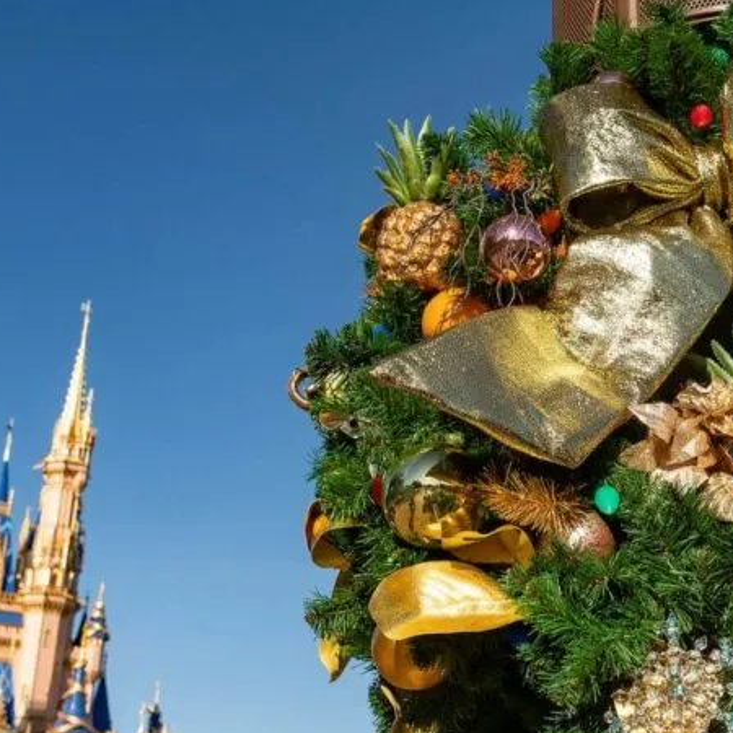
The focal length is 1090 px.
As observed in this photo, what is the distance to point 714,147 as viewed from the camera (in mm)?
2553

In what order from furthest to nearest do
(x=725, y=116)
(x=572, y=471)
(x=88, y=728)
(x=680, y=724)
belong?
(x=88, y=728), (x=725, y=116), (x=572, y=471), (x=680, y=724)

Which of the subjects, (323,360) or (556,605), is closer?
(556,605)

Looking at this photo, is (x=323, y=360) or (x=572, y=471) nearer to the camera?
(x=572, y=471)

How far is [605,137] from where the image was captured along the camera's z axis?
7.99 ft

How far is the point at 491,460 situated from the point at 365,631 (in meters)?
0.51

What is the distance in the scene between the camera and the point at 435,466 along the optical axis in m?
2.03

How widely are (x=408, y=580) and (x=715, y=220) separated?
1.13m

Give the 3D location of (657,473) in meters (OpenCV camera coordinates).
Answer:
(0.53, 0.20, 2.04)

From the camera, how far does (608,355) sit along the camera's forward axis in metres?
2.23

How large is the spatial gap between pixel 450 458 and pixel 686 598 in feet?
1.57

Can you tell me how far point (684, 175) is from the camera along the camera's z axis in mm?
2496

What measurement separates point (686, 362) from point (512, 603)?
768mm

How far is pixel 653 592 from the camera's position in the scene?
1.88m

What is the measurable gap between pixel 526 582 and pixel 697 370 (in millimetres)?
743

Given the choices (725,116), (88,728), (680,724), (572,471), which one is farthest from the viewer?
(88,728)

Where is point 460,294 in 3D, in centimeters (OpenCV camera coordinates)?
(20, -16, 242)

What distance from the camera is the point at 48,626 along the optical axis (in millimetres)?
48610

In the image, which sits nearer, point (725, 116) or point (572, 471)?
point (572, 471)

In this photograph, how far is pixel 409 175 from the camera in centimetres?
266

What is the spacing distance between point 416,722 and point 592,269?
3.42 ft

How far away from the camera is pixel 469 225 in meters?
2.46

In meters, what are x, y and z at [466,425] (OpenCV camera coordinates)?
(0.19, 0.11, 2.10)
